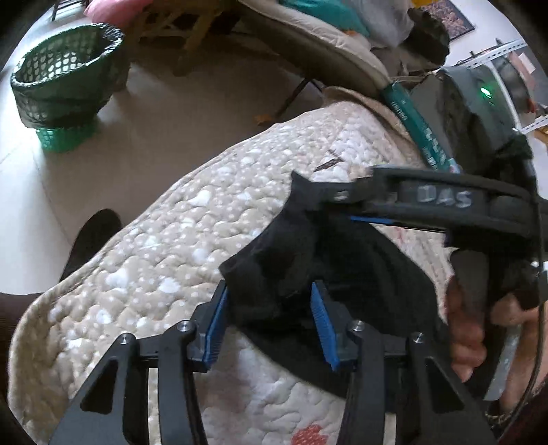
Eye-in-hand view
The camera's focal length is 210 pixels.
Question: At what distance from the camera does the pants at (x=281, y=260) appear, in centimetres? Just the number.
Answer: 12.5

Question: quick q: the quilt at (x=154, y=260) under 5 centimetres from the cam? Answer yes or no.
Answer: no

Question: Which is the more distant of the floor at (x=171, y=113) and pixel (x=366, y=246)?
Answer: floor at (x=171, y=113)

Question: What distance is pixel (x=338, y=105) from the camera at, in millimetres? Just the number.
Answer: 382

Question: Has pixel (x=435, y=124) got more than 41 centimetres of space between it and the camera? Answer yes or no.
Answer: yes

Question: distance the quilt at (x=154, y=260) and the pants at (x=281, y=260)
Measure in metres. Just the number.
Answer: 0.082

